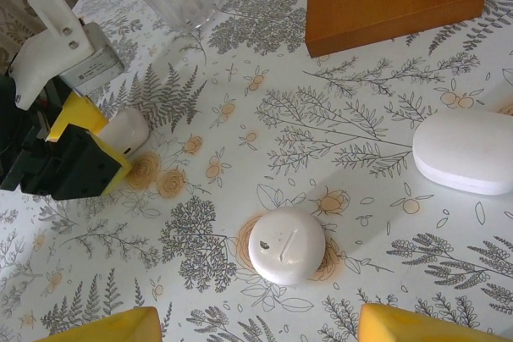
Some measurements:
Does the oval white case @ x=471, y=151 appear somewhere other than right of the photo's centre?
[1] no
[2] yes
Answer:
[1]
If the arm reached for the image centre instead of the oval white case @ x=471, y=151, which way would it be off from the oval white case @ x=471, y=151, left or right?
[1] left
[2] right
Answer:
[1]
